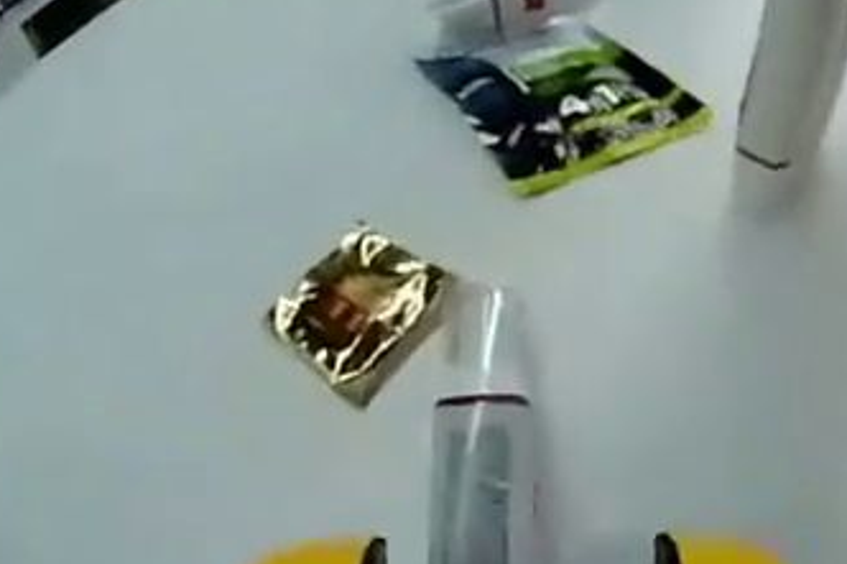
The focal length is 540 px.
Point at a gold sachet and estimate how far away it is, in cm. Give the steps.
Location: (360, 310)
Opposite edges: (312, 362), (414, 255)
Span in pixels = sqrt((414 - 312)^2 + (362 - 255)^2) = 148 px
Real span ≈ 6.0 cm
Depth = focal length * real span / span in pixels = 540 * 6.0 / 148 = 21.9 cm
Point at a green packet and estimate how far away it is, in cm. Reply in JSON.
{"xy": [570, 103], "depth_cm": 26.8}
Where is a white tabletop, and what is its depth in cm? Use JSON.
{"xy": [146, 192], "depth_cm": 27.7}
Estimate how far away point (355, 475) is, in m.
0.171
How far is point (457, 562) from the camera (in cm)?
12.7
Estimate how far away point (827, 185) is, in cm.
22.8
